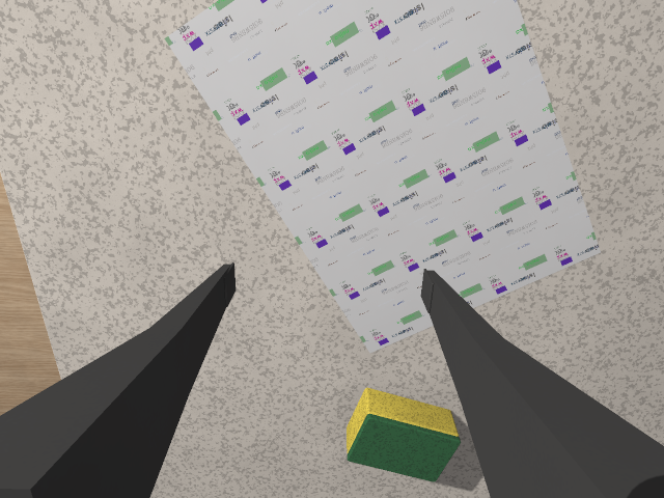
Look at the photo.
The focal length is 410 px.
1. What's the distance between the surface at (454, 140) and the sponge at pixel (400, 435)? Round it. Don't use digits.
twenty-six centimetres
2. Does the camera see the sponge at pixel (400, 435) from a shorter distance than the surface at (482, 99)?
no
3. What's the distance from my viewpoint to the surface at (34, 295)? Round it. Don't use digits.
one hundred seven centimetres
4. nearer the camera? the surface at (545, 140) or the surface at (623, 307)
the surface at (545, 140)
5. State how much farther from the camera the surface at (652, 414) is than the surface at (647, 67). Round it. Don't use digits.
thirteen centimetres
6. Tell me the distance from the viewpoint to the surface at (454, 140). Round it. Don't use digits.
thirty centimetres
